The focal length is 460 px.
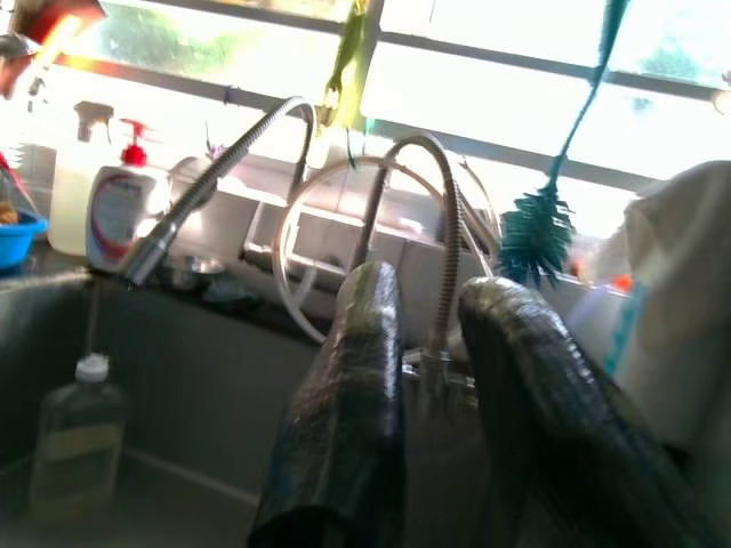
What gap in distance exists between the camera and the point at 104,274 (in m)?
0.571

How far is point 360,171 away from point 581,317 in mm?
291

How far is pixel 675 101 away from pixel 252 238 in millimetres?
517

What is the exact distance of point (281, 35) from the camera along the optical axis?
613 millimetres

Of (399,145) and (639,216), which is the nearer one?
(639,216)

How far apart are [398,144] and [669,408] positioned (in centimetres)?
34.6

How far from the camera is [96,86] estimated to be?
2.037 ft

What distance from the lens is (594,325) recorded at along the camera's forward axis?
48.5 centimetres

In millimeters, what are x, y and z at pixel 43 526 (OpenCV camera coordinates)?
(-342, 262, 476)

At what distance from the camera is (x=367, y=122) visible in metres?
0.561

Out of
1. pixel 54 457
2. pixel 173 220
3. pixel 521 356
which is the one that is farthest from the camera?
pixel 54 457

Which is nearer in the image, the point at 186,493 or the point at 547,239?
the point at 547,239

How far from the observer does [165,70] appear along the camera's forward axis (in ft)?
2.170

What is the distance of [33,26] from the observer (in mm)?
565

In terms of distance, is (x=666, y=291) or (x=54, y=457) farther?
(x=54, y=457)

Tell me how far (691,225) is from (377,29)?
15.84 inches

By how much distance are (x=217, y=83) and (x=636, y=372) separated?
58.6cm

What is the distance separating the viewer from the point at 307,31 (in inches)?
23.77

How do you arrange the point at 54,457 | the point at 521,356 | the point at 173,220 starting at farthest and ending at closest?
the point at 54,457, the point at 173,220, the point at 521,356

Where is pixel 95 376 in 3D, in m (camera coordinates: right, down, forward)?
(-0.289, 0.106, 0.476)

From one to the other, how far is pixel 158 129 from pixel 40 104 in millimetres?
179

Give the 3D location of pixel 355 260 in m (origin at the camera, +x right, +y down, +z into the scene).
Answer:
(-0.017, -0.015, 0.526)

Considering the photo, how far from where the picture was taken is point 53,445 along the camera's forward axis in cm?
47.2
